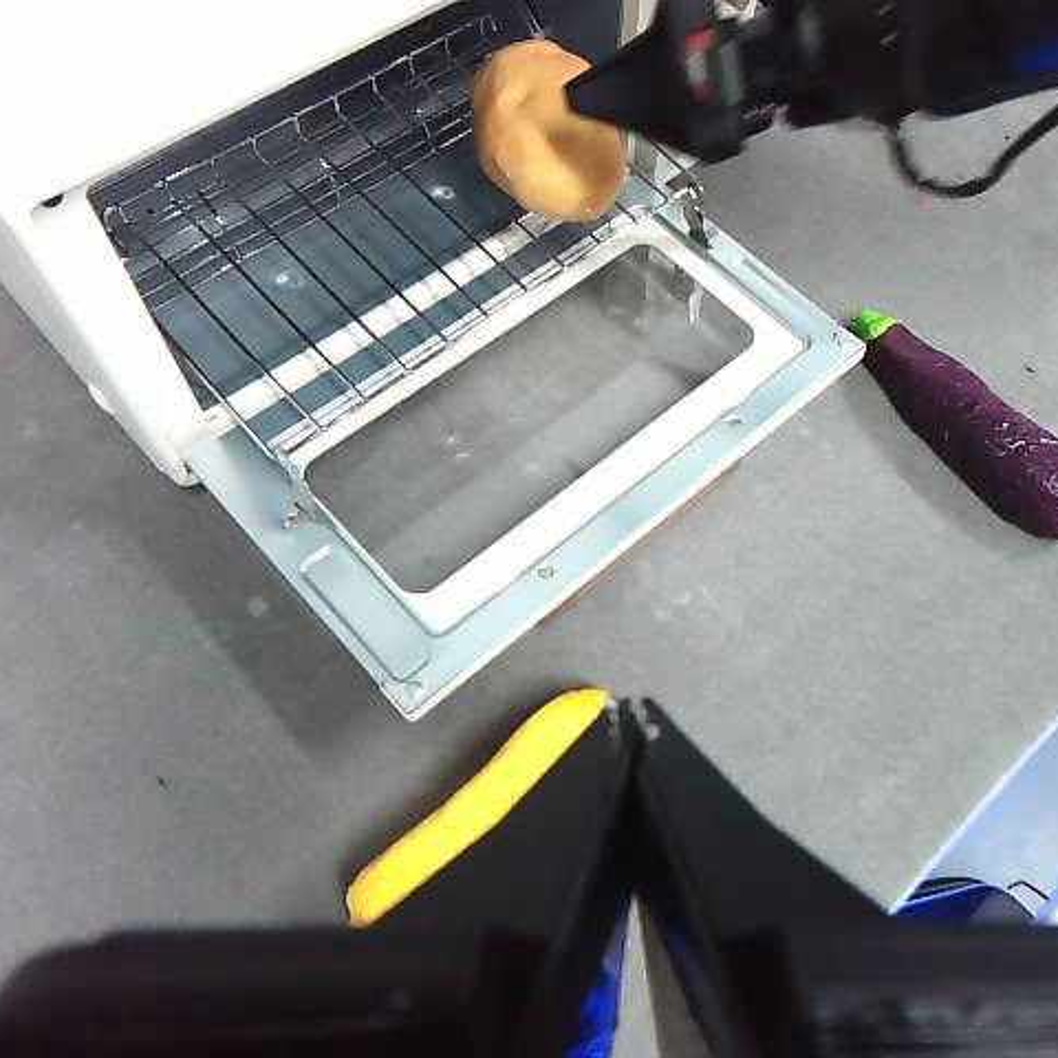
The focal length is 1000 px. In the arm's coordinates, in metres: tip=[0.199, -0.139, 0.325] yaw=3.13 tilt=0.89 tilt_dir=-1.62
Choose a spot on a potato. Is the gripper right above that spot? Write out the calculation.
Potato: pixel (547, 126)
Going straight down, the gripper lands at: (603, 1015)
Error right in the image ≈ -0.031 m
Error up in the image ≈ 0.340 m
Image right, in the arm's axes = (cos(yaw), sin(yaw)) = (cos(3.13), sin(3.13)) = (-1.000, 0.012)
Image up, in the arm's axes = (-sin(yaw), cos(yaw)) = (-0.012, -1.000)
Move = error right × image right + error up × image up = -0.031 × (-1.000, 0.012) + 0.340 × (-0.012, -1.000) = (0.027, -0.340) m
Target = tip + move = (0.199, -0.139) + (0.027, -0.340) = (0.226, -0.479) m
Length of the move = √(0.027² + (-0.340)²) = 0.341 m
Lined up (within 0.02 m)? 0.341 ≥ 0.02, so no
